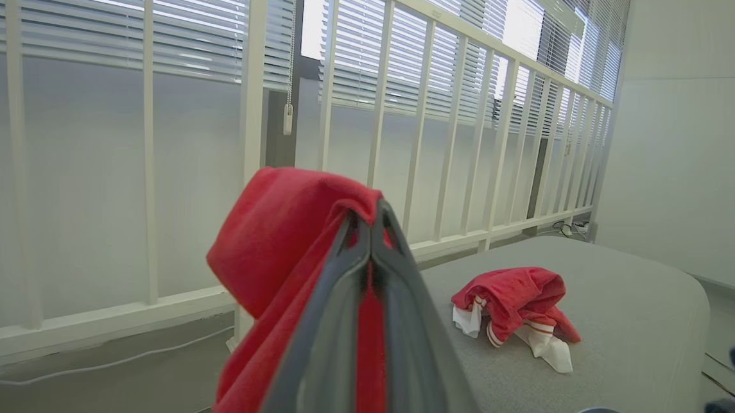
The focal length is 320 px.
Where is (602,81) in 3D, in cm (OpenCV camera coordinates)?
(192.6, -102.7, 251.7)

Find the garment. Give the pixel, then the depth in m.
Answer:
(513, 299), 0.467 m

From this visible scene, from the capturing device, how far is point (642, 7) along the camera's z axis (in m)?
2.263

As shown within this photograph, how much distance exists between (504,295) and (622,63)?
9.608 ft

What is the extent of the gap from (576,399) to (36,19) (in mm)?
1045

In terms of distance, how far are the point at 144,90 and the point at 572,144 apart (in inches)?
97.49

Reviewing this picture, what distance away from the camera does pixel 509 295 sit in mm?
469

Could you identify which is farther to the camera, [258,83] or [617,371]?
[258,83]

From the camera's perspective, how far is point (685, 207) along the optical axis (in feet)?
6.850

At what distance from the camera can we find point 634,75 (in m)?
2.340

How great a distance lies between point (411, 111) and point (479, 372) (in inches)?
36.58

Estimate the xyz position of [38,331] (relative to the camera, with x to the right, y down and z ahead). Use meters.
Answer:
(-0.593, 0.227, 0.530)

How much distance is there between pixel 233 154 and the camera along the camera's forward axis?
3.024ft

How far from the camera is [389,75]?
41.56 inches

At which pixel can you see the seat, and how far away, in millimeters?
(621, 330), 573 millimeters

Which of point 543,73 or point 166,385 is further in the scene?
point 543,73

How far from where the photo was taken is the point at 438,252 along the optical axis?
1331mm

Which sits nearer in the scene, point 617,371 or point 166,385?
point 617,371

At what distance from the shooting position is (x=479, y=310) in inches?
20.35
